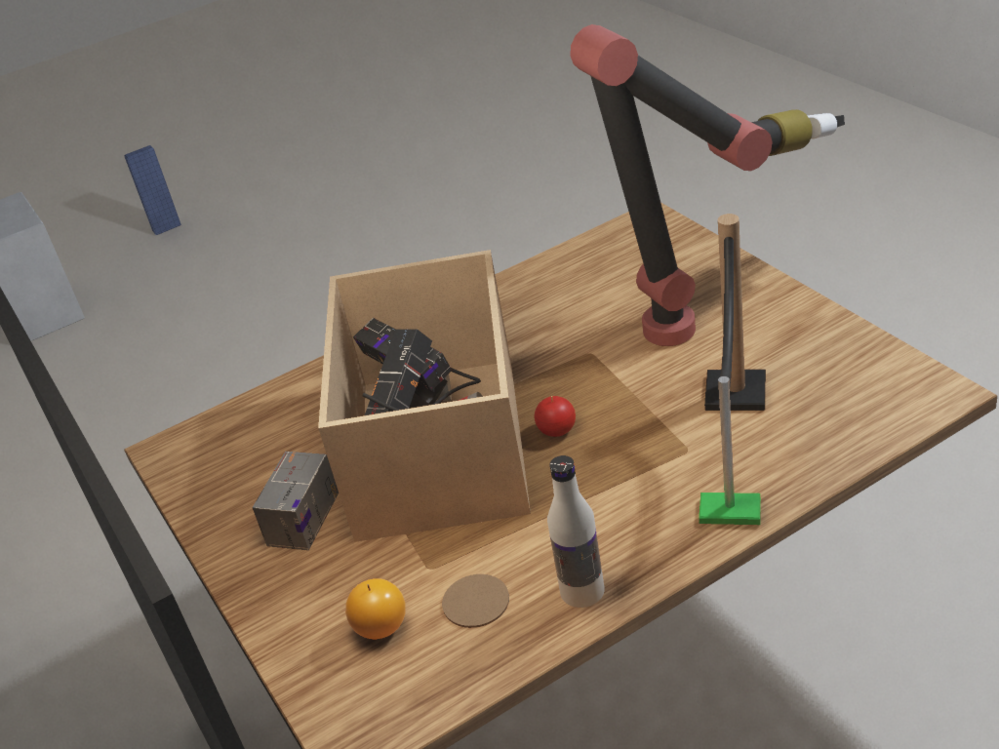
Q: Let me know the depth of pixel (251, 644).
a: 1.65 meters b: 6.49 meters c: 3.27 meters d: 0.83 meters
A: a: 1.65 meters
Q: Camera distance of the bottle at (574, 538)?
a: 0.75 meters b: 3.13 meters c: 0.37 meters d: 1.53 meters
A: d: 1.53 meters
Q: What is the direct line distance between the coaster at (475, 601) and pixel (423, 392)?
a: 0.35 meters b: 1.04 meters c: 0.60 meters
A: a: 0.35 meters
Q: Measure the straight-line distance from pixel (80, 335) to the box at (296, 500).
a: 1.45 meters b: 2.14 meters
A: b: 2.14 meters
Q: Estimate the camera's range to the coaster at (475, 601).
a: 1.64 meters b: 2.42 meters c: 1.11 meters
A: a: 1.64 meters
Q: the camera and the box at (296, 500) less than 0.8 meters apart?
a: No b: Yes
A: a: No
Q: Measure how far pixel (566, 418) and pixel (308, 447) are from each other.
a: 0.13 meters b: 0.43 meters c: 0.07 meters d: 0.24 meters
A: b: 0.43 meters
